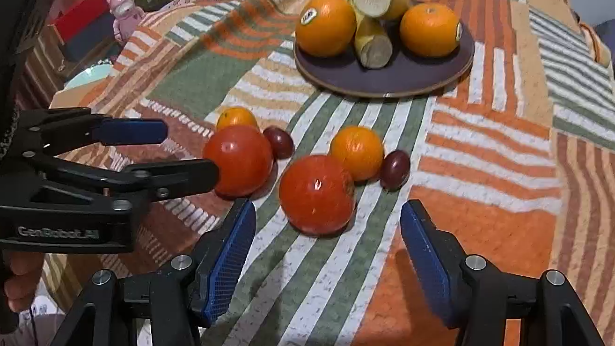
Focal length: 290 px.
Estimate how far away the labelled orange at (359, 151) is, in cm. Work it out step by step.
Real size ≈ 3.7 cm
Edge pixels: (340, 130), (378, 171)
Size in pixels = √((378 - 340)² + (171 - 130)²) = 56 px
Distance = focal length × real size / size in pixels = 290 × 3.7 / 56 = 19.2 cm
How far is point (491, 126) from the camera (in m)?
0.214
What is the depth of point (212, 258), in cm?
7.8
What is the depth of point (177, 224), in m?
0.168
